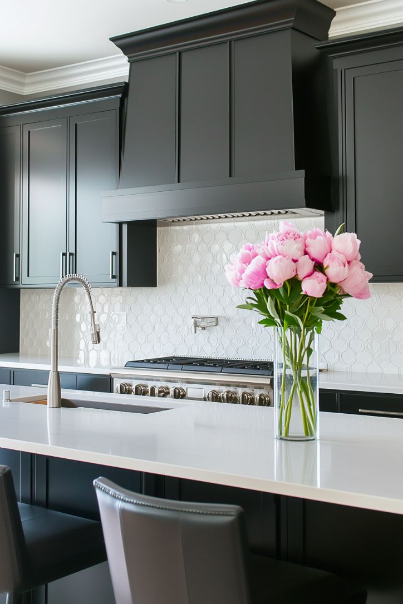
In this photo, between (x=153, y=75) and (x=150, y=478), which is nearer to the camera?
(x=150, y=478)

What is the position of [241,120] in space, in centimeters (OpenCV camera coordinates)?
(20, -90, 411)

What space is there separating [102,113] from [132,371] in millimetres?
1536

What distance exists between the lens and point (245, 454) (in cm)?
191

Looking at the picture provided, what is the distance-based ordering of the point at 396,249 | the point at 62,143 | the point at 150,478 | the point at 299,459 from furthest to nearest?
the point at 62,143 → the point at 396,249 → the point at 150,478 → the point at 299,459

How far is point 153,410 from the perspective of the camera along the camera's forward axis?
2.90 m

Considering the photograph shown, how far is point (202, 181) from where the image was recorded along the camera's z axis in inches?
165

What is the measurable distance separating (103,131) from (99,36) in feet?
1.67

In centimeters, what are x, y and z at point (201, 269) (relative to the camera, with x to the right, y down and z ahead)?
(0, -19, 476)

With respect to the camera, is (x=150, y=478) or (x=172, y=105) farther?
(x=172, y=105)

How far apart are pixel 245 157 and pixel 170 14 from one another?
0.86 meters

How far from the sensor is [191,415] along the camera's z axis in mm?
2564

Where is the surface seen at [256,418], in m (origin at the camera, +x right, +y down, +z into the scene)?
(0.17, 0.37, 2.52)

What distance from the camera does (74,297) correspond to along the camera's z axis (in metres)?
5.23

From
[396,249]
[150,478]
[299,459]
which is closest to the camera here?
[299,459]

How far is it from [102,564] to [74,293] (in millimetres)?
2960

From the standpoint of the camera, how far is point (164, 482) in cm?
231

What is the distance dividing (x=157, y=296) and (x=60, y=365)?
736 millimetres

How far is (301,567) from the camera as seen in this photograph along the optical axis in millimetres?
1957

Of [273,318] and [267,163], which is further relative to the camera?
[267,163]

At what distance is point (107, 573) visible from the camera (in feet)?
7.97

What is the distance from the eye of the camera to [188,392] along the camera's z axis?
3997mm

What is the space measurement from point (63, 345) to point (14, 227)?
829 mm
